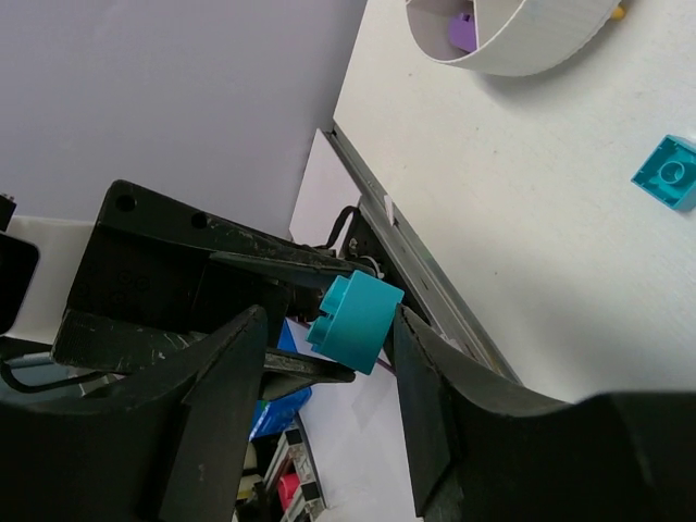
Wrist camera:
The gripper backs away from the purple brick located at (462, 26) by moving to the left.
Centring the dish located at (511, 56) horizontally in the photo means moving it to the left.
